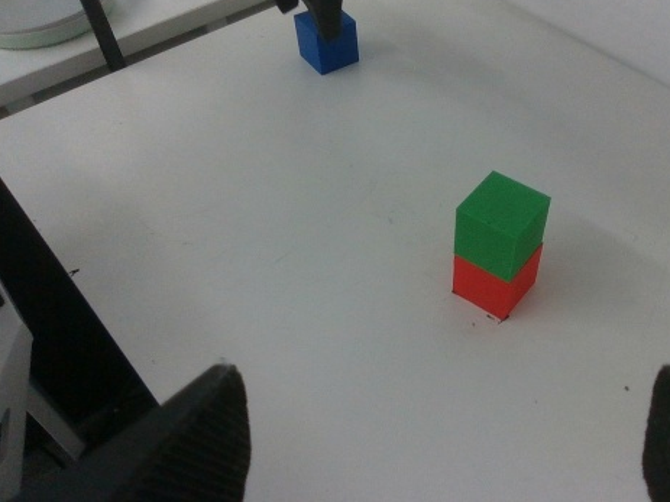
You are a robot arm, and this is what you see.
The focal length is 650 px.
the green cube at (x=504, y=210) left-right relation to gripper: right
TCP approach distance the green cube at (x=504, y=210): 34.2 centimetres
